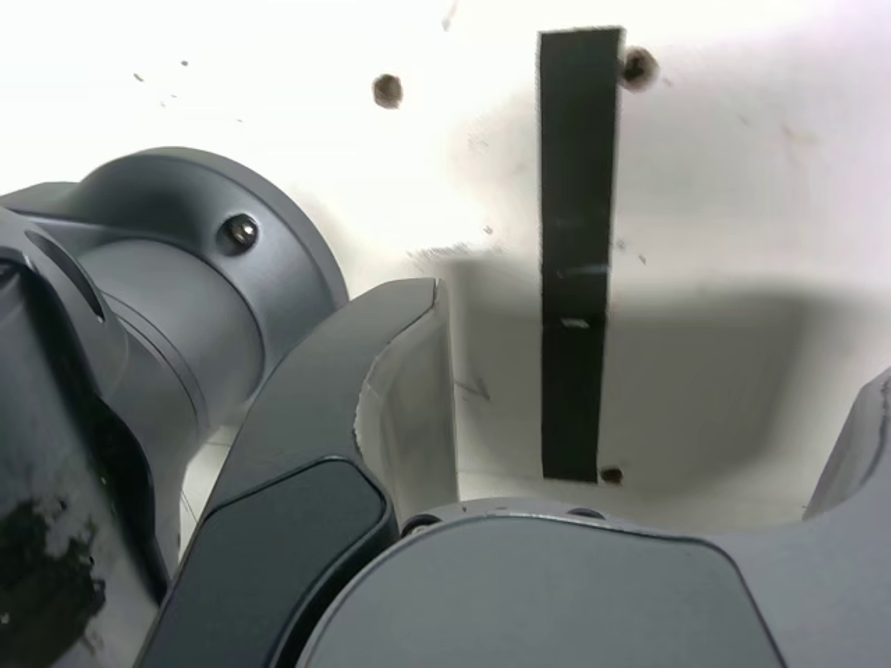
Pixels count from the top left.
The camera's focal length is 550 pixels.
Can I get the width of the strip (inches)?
Approximately 0.8 inches.

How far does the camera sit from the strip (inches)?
Approximately 6.2 inches.

